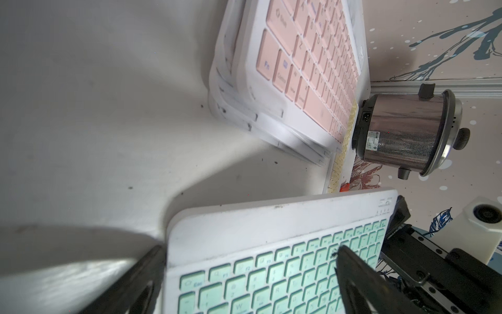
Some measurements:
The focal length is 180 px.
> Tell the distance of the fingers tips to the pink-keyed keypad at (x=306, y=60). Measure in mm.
About 118 mm
